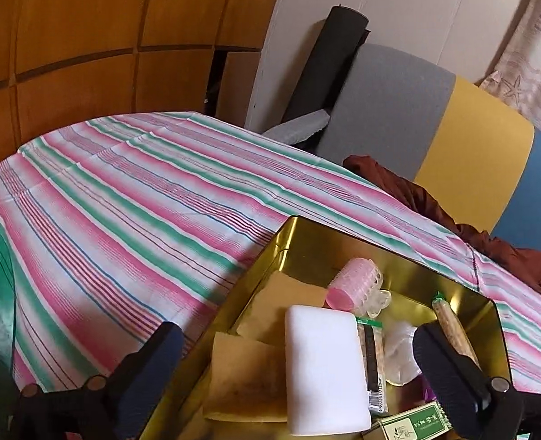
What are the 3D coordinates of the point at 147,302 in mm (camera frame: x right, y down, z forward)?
(-116, 74, 230)

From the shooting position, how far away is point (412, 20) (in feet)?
2.750

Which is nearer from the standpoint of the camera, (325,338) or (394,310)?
(325,338)

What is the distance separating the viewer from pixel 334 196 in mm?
447

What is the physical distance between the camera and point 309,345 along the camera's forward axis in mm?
172

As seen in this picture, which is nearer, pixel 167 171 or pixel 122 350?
pixel 122 350

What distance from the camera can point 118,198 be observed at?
33.9 cm

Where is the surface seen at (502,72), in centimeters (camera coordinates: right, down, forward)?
(93.6, -65.9, 71.9)

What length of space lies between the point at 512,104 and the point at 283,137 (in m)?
1.021

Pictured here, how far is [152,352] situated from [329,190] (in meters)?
0.416

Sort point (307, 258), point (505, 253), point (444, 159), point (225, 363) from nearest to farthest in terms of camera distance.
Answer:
point (225, 363), point (307, 258), point (505, 253), point (444, 159)

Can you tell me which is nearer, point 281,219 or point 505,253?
point 281,219

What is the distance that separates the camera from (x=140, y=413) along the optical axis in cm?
6.4

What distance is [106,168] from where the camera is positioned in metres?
0.394

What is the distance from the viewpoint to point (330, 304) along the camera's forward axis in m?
0.261

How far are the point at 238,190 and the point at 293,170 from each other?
130mm

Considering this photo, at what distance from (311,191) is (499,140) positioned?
824 mm

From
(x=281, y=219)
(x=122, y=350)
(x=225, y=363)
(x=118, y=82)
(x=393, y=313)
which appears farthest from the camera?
(x=118, y=82)

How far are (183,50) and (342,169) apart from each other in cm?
70.9

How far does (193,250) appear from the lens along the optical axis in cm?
29.7

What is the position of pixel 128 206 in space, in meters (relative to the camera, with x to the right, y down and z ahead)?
(-0.189, -0.021, 0.333)

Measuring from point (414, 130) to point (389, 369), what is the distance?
88.0cm

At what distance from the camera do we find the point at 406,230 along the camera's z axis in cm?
41.0
